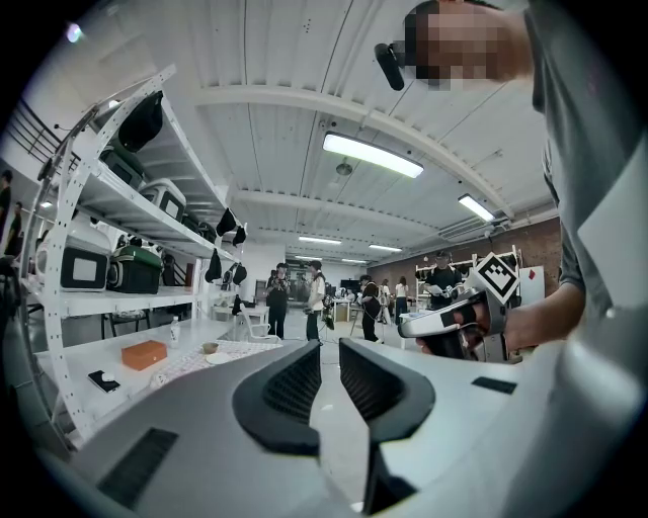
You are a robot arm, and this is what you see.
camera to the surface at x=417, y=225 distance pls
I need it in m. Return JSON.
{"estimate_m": 3.54}
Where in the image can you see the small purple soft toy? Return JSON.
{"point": null}
